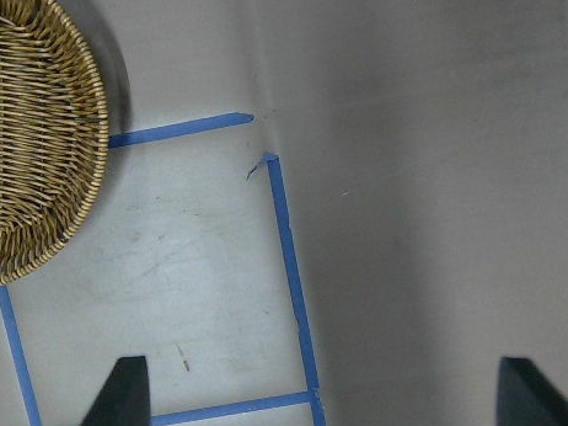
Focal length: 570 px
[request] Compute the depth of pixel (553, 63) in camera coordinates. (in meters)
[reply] Looking through the camera, pixel (553, 63) is about 0.437 meters away.
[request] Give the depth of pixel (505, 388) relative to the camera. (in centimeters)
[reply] Pixel (505, 388) is at a depth of 14.4 centimeters.
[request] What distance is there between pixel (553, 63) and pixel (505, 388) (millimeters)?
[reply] The real-world distance between pixel (553, 63) and pixel (505, 388) is approximately 367 millimeters.
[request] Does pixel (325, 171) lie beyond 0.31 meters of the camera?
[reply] yes
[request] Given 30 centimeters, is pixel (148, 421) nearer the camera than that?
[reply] yes
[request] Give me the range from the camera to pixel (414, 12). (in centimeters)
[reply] Seen from the camera, pixel (414, 12) lies at a depth of 42.9 centimeters.
